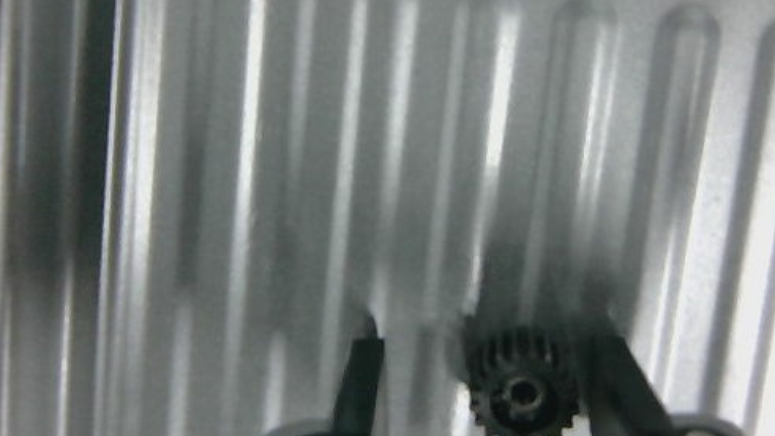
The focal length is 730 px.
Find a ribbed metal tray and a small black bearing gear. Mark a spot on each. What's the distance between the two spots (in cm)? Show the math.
Ribbed metal tray: pixel (336, 68), depth ≈ 14.7 cm
Small black bearing gear: pixel (521, 386), depth ≈ 14.5 cm
Offset in the image plane ≈ 7.3 cm
Depth offset = 14.7 - 14.5 = 0.2 cm
Straight-line distance = √(offset in the image plane² + depth offset²) = √(7.3² + 0.2²) = 7.3 cm
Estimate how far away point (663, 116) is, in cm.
14.7
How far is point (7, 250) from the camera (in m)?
0.14
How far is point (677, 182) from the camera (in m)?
0.15
